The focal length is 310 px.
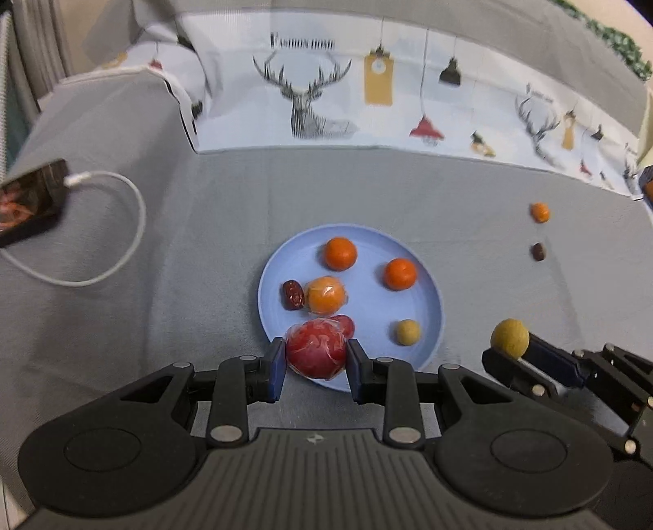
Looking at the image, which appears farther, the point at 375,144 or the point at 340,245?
the point at 375,144

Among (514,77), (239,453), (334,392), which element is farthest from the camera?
(514,77)

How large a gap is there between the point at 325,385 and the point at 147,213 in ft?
0.86

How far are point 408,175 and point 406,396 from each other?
18.21 inches

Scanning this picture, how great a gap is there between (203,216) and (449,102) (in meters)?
0.56

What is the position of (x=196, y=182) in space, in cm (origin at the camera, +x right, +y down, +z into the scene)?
(-18.3, -13.4, 41.5)

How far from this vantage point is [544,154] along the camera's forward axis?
60.0 centimetres

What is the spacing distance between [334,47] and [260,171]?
30.7 cm

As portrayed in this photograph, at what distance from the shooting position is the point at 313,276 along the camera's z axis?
0.34 meters

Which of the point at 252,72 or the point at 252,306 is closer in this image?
the point at 252,306

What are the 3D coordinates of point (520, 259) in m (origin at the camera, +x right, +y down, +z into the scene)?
(0.320, -0.020, 0.403)

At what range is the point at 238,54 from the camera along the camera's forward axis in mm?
435

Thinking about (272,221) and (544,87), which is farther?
(544,87)

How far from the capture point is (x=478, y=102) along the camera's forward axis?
55.0cm

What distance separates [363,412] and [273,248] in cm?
21.3

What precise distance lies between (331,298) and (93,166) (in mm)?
265

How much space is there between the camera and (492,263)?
391 millimetres

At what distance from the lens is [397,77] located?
1.692 ft

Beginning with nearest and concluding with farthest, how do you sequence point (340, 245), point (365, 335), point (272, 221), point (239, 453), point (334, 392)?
1. point (239, 453)
2. point (334, 392)
3. point (365, 335)
4. point (340, 245)
5. point (272, 221)

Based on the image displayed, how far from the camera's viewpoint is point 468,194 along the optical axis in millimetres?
472

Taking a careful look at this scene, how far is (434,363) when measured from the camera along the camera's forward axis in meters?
0.30

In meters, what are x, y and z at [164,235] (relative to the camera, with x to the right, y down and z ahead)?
(-0.191, -0.045, 0.340)

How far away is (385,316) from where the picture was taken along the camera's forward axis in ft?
1.06
